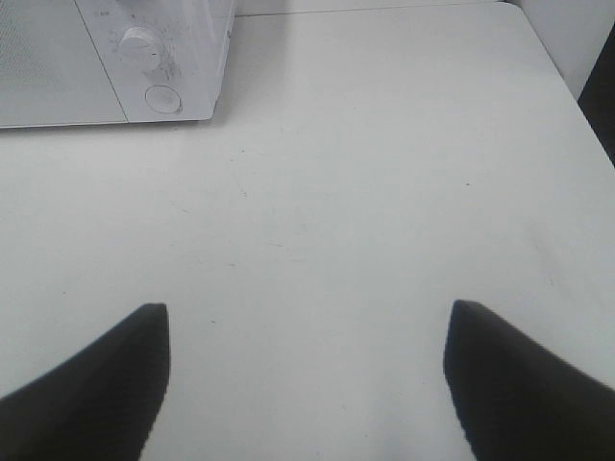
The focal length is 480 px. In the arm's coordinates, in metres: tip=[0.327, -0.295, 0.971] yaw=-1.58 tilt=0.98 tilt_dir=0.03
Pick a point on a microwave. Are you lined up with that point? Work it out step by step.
Microwave: at (116, 58)
Where the gripper would land, going straight down: below the image
Gap right in the image ≈ -0.184 m
Gap up in the image ≈ 0.344 m
Image right, in the arm's axes = (cos(yaw), sin(yaw)) = (cos(-1.58), sin(-1.58)) = (-0.009, -1.000)
Image up, in the arm's axes = (-sin(yaw), cos(yaw)) = (1.000, -0.009)
Move = gap right × image right + gap up × image up = -0.184 × (-0.009, -1.000) + 0.344 × (1.000, -0.009) = (0.346, 0.181) m
New position = tip + move = (0.327, -0.295) + (0.346, 0.181) = (0.673, -0.114) m
Length of the move = √(0.346² + 0.181²) = 0.390 m
Lined up (within 0.02 m)? 0.390 ≥ 0.02, so no
